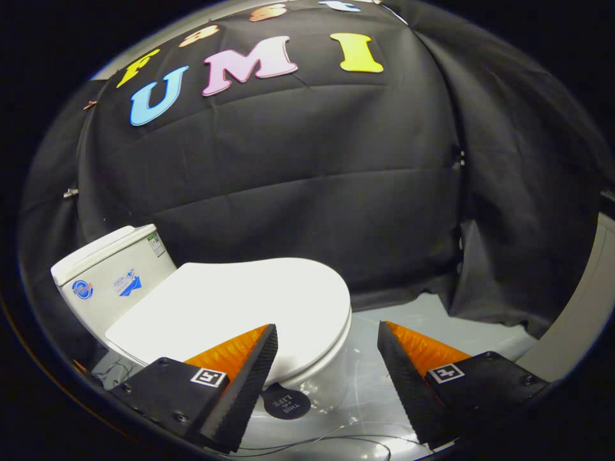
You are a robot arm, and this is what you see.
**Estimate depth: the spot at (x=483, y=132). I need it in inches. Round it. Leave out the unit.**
18

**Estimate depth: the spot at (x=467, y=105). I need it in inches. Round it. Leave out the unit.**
18

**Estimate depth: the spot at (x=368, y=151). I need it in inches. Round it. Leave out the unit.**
25

